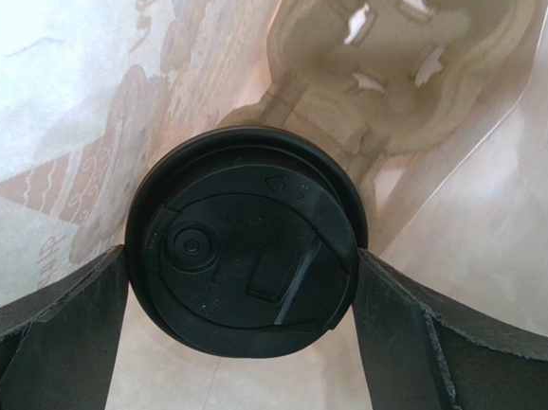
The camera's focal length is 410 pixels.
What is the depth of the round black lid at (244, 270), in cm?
13.4
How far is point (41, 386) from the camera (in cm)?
8.3
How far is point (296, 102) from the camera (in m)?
0.193
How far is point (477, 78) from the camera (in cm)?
17.8
